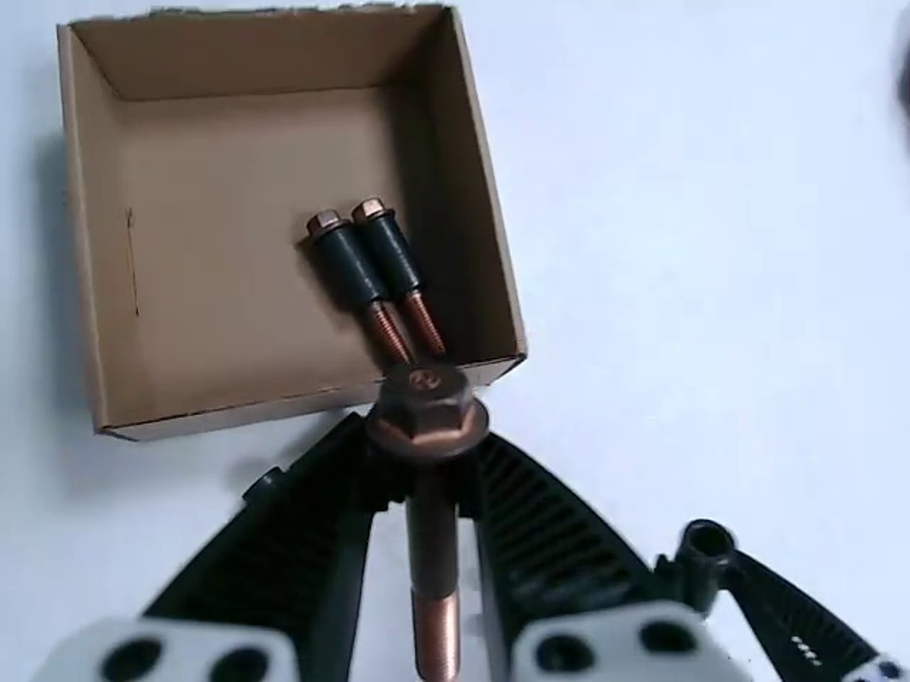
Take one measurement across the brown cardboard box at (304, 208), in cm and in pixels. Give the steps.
Real size ≈ 16.0 cm
Opposite edges: (76, 234), (494, 187)
Size in the image = √((494 − 76)² + (234 − 187)²) = 421 px
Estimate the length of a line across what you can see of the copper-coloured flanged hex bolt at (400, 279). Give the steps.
Real size ≈ 1.6 cm
Opposite edges: (388, 285), (419, 271)
Size in the image = √((419 − 388)² + (285 − 271)²) = 34 px
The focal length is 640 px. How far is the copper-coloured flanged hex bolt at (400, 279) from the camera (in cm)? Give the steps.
Depth = focal length × real size / size in the image = 640 × 1.6 / 34 = 30.1 cm
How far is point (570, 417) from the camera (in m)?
0.308
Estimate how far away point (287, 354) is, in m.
0.292
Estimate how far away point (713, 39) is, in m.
0.380
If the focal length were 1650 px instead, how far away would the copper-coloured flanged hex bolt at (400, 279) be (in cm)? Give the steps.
Depth = focal length × real size / size in the image = 1650 × 1.6 / 34 = 77.6 cm
